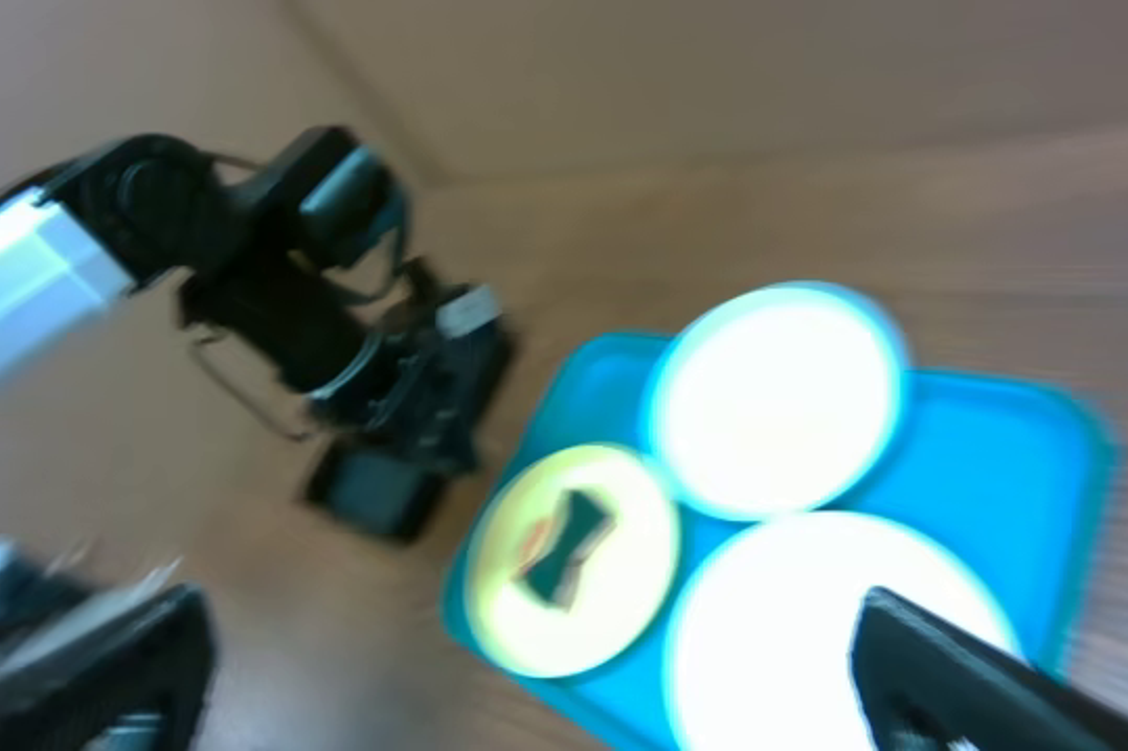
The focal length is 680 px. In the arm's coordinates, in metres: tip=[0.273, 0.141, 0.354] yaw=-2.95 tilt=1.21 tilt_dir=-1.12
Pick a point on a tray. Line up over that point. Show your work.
Tray: at (1028, 450)
Spot straight below the gripper: below the picture
Gap right in the picture ≈ 0.106 m
Gap up in the picture ≈ 0.190 m
Picture right, in the arm's axes = (cos(yaw), sin(yaw)) = (cos(-2.95), sin(-2.95)) = (-0.982, -0.190)
Picture up, in the arm's axes = (-sin(yaw), cos(yaw)) = (0.190, -0.982)
Move = gap right × picture right + gap up × picture up = 0.106 × (-0.982, -0.190) + 0.190 × (0.190, -0.982) = (-0.068, -0.207) m
New position = tip + move = (0.273, 0.141) + (-0.068, -0.207) = (0.205, -0.066) m
Length of the move = √((-0.068)² + (-0.207)²) = 0.218 m
Lined up before moving (within 0.02 m)? 0.218 ≥ 0.02, so no
